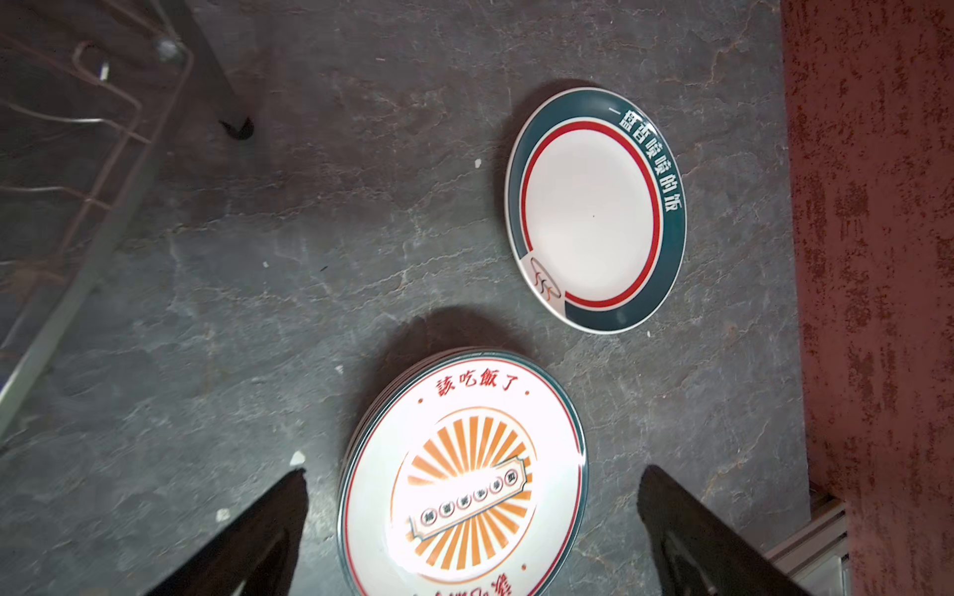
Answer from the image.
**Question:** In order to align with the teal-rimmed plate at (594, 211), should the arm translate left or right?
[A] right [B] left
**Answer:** [A]

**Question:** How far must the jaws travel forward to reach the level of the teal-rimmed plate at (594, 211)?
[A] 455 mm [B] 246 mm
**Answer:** [B]

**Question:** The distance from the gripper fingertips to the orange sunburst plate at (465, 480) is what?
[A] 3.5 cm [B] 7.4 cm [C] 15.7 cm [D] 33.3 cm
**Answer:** [C]

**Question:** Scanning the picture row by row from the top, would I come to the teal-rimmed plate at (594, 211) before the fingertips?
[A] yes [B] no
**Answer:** [A]

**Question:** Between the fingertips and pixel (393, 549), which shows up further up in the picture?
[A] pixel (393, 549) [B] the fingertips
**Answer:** [B]

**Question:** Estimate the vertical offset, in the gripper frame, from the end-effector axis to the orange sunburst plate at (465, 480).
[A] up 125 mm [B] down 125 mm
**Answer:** [B]

